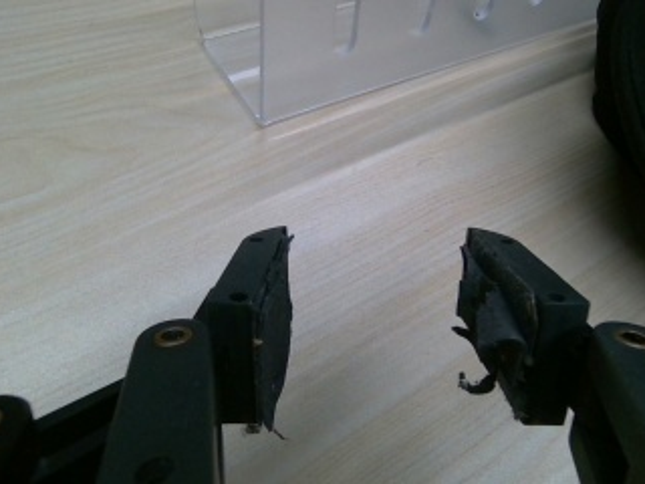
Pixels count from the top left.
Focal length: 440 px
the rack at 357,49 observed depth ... 18 centimetres.
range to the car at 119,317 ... Not in the image.
